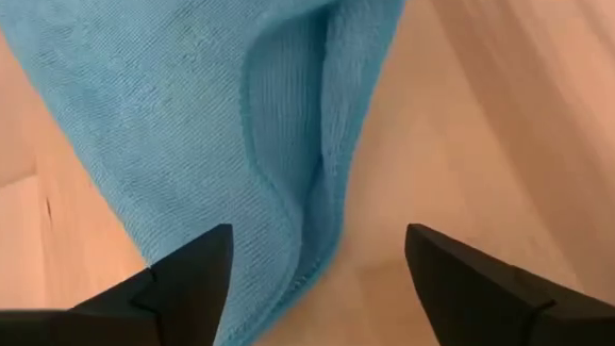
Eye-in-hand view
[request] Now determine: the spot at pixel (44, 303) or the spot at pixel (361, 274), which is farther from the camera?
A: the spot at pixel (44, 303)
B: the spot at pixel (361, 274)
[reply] A: the spot at pixel (44, 303)
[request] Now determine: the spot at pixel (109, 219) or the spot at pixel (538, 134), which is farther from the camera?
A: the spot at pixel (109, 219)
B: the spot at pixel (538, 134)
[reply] A: the spot at pixel (109, 219)
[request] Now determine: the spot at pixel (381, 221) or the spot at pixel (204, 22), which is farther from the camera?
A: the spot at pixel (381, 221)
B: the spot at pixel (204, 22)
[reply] B: the spot at pixel (204, 22)
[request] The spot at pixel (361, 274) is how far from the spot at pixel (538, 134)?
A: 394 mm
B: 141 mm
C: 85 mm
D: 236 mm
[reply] C: 85 mm
